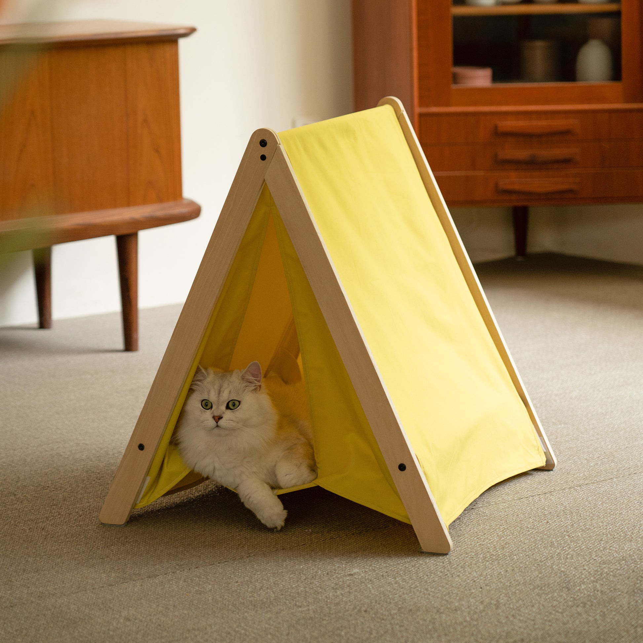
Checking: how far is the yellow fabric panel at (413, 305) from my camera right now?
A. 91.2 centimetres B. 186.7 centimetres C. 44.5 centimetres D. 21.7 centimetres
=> B.
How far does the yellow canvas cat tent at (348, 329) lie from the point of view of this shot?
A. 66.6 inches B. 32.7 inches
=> A.
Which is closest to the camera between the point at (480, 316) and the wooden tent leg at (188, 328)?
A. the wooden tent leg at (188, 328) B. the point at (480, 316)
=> A.
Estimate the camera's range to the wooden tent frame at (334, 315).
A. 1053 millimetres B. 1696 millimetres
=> B.
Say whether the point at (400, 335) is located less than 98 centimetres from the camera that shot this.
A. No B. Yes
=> A.
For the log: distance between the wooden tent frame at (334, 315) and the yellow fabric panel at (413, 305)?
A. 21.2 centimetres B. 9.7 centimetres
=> A.
